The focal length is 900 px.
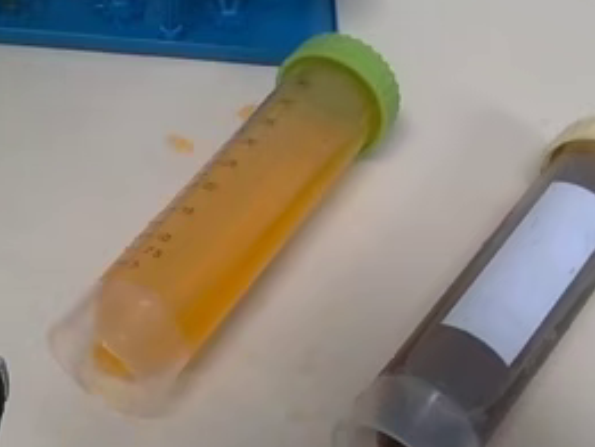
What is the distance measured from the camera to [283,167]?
230 millimetres

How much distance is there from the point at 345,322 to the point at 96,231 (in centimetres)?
6.9

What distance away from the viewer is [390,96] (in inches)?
10.21

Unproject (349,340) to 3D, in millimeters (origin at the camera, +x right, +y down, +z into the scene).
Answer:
(12, 28, 216)

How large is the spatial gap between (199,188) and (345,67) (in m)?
0.06

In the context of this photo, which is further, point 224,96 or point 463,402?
point 224,96

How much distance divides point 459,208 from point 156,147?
0.09 m

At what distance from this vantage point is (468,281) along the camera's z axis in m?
0.21

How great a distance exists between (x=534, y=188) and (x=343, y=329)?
2.61 inches

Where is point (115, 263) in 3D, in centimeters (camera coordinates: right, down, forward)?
(-4.3, 0.9, 20.8)

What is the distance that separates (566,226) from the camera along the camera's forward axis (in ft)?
0.75

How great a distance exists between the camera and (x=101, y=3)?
0.923ft

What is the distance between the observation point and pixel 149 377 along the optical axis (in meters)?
0.20

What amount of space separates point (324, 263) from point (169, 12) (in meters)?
0.10

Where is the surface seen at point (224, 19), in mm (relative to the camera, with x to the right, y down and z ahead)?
(-23, -64, 290)

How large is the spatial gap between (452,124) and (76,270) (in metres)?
0.12

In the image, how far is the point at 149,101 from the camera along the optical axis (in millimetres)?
269

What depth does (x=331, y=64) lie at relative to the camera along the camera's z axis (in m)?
0.25

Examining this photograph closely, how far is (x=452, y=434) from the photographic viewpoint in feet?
0.62
